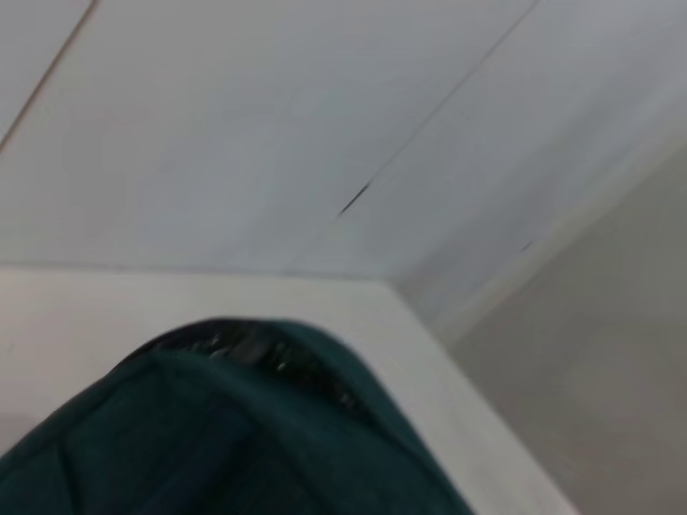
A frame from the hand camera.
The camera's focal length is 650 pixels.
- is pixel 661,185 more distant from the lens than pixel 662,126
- yes
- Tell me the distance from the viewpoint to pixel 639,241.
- It's about 1.56 m away.
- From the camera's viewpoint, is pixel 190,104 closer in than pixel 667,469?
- yes
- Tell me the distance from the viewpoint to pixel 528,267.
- It's about 1.55 m away.
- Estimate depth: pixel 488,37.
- Close to 0.59 m.
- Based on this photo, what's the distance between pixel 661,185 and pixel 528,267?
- My estimate is 0.36 m.
